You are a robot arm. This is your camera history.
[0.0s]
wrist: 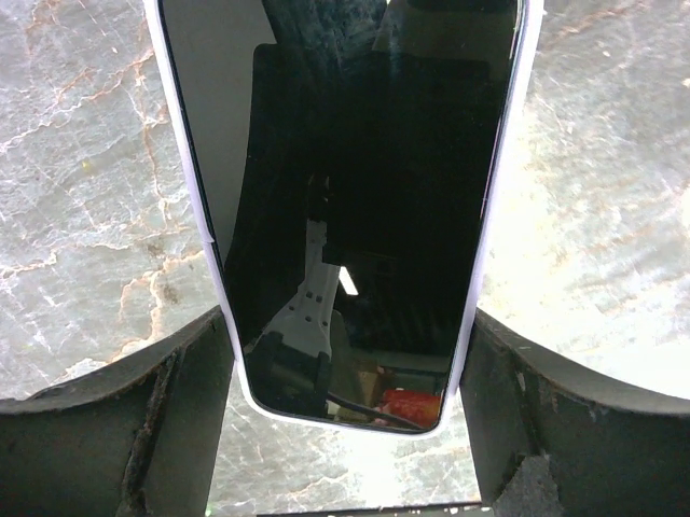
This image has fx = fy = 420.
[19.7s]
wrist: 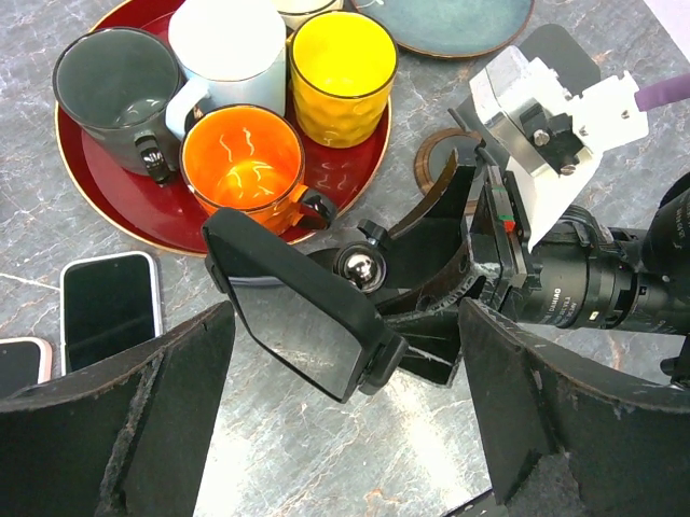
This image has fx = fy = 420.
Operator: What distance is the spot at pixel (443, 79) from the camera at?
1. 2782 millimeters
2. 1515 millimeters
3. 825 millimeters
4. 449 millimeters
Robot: 4.
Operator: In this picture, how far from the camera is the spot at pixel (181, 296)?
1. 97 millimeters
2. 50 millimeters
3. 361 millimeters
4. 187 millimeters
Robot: 3.
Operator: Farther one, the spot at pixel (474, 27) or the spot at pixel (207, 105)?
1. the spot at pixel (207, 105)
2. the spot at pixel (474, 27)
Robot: 2.
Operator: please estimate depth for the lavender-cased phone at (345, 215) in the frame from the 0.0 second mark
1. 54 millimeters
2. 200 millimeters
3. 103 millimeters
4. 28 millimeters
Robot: 3.
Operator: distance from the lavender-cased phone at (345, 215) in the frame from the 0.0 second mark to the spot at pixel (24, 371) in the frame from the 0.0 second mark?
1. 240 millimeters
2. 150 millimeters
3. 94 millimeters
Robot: 1.
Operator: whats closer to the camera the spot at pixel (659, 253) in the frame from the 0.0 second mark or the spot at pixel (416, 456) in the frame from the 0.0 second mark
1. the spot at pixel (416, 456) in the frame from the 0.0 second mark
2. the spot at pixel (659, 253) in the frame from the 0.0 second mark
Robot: 2.
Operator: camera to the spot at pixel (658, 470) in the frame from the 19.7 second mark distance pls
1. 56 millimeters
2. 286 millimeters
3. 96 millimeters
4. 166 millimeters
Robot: 1.
